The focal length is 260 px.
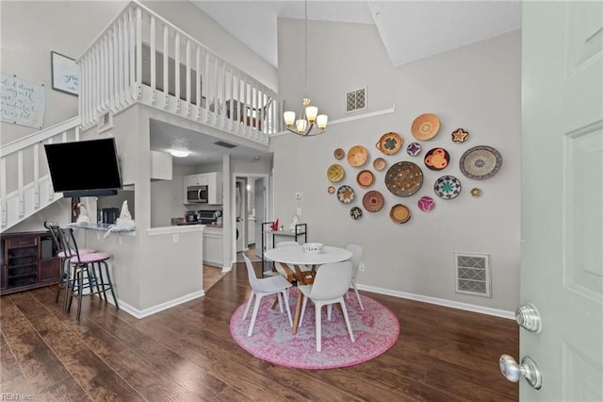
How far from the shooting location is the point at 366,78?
13.3ft

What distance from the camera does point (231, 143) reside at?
4383 mm

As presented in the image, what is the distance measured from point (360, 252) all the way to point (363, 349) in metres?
1.13

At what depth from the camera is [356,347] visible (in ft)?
7.74

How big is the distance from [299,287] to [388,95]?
302 centimetres

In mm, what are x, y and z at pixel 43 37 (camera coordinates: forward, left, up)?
(4281, 4291, 2722)

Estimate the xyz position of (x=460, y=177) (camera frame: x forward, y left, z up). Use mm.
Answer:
(3240, -2001, 291)

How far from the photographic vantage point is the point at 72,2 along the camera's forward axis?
4551 millimetres

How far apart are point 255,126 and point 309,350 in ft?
12.5

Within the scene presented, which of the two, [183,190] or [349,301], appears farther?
[183,190]

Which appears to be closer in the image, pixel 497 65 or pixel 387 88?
pixel 497 65

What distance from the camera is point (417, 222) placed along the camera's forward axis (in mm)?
3520

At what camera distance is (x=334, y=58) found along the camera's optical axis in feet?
14.4

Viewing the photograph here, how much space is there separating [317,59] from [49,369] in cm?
519

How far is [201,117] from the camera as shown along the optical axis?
3.67 meters

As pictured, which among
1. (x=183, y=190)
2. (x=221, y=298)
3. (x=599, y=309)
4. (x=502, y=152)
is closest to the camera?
(x=599, y=309)

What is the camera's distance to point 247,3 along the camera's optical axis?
5.55 m

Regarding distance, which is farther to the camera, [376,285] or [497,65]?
[376,285]

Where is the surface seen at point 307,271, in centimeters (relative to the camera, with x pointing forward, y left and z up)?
(316, -8, -86)

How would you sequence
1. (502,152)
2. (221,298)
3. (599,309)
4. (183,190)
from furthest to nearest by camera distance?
(183,190)
(221,298)
(502,152)
(599,309)

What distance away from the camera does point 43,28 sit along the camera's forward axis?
14.0ft

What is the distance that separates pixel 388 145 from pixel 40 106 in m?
5.65

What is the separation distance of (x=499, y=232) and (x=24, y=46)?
7.41 metres
